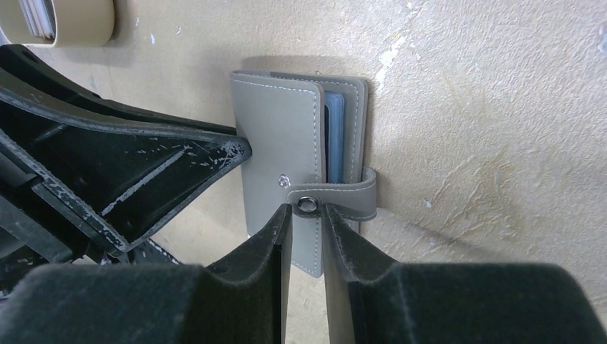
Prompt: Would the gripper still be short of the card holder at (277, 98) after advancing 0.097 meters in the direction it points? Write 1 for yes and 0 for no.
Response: 0

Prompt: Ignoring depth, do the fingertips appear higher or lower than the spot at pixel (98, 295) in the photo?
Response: higher

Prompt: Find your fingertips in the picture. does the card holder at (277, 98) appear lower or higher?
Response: higher

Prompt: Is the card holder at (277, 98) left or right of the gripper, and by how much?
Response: left by 1.3 centimeters

